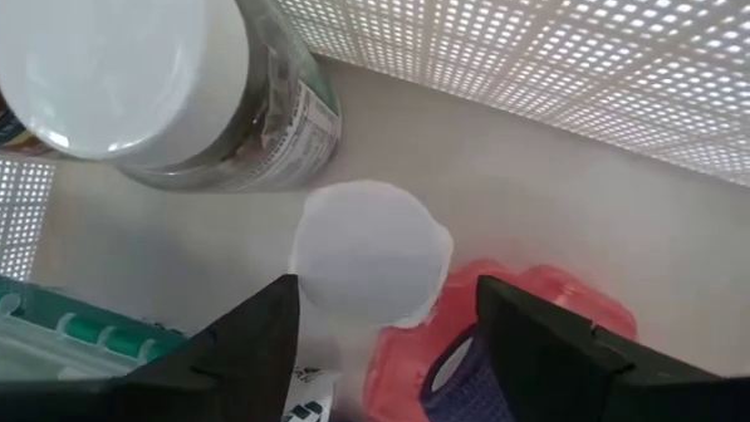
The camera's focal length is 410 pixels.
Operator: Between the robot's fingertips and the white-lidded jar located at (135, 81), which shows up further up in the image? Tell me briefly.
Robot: The white-lidded jar located at (135, 81) is further up in the image.
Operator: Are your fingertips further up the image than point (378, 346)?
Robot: Yes.
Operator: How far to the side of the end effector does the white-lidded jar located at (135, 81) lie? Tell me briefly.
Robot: 56 mm left, roughly.
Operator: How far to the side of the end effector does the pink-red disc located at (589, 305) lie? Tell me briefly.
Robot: 82 mm right, roughly.
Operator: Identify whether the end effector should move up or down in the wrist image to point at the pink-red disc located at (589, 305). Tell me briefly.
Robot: Direction: down.
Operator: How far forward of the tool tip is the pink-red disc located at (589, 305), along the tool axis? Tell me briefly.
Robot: Roughly 42 mm.
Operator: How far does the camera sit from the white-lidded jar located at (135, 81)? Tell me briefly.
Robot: Depth: 84 mm.
